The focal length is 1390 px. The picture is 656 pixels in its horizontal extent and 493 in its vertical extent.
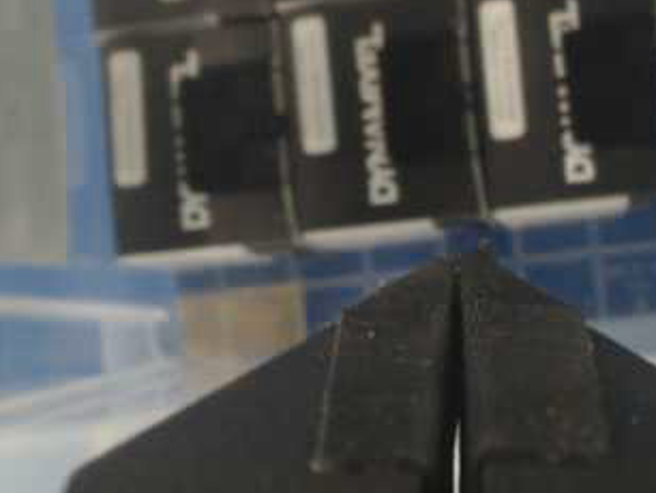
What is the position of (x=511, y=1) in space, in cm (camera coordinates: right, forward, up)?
(4.6, 34.9, 6.2)

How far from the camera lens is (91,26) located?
377 mm

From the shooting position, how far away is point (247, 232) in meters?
0.356

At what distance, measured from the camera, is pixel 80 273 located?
350mm

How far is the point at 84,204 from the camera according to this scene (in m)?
0.358

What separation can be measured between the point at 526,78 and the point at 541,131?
0.046ft

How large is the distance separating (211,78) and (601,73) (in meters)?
0.099

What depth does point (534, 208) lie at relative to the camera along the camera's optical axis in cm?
34.5

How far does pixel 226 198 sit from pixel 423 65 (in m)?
0.060

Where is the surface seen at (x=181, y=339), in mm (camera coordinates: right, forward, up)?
(-42, 407, -27)

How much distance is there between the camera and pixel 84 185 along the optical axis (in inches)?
14.17

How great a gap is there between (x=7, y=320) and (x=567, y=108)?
0.471 feet

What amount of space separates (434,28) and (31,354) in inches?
5.01

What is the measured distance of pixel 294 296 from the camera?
1.325 feet

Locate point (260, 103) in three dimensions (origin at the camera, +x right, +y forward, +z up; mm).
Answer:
(-17, 358, 36)

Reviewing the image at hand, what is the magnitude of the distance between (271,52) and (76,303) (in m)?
0.080

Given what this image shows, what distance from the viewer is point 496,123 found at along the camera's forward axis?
0.348 metres

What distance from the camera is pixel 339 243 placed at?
1.217 feet
